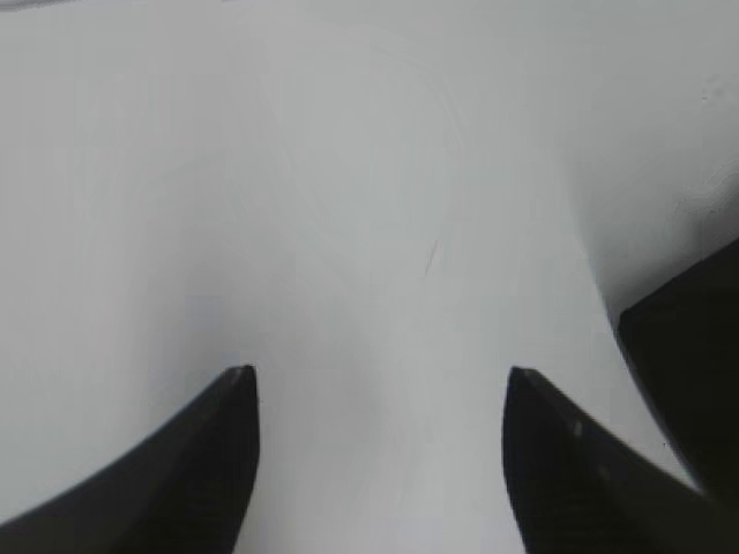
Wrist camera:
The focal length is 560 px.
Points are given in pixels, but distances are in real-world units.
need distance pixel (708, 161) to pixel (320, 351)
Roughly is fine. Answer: Roughly 10 inches
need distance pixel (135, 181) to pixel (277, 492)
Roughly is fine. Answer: Roughly 8 inches
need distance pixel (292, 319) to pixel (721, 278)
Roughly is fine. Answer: Roughly 10 inches
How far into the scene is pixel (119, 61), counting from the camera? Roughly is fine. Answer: Roughly 15 inches
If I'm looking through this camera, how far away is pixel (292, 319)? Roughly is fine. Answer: Roughly 13 inches
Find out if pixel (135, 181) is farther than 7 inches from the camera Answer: Yep
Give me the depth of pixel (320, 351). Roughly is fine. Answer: Roughly 12 inches
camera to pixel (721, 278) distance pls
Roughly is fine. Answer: Roughly 13 inches
